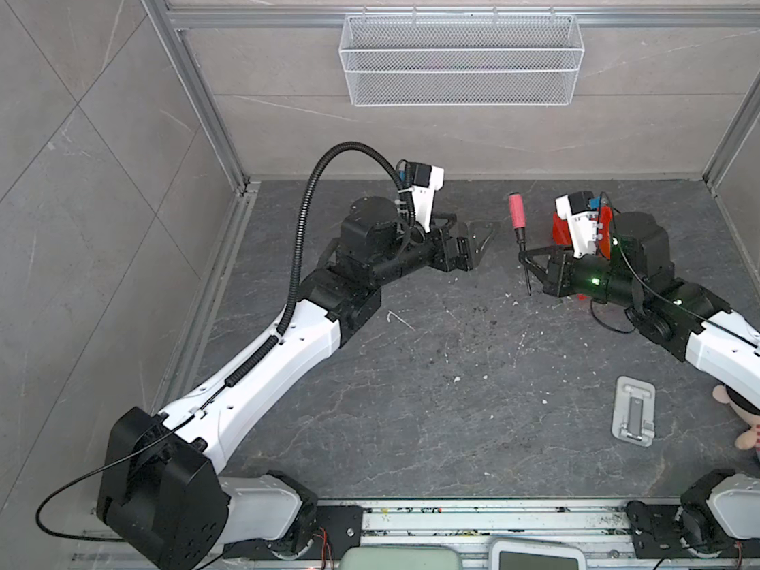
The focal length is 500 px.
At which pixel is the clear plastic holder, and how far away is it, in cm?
(633, 417), 84.8 cm
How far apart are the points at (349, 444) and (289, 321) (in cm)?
40.9
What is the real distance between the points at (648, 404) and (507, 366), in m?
0.252
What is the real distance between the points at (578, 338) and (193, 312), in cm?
80.5
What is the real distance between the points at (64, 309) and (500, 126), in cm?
87.9
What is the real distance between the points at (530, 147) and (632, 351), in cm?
52.2
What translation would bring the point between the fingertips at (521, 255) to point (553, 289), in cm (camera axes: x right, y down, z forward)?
3.1, 3.9, -9.5
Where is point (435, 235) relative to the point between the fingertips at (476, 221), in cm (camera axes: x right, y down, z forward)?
-5.8, 1.9, -8.9
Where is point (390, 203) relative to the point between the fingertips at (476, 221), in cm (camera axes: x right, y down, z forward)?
-11.0, -2.2, -14.6
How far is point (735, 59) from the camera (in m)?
1.026
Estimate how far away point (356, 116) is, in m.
1.167
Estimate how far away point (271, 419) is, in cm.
86.6
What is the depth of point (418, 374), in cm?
91.2
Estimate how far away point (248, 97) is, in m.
1.086
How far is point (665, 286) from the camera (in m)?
0.611
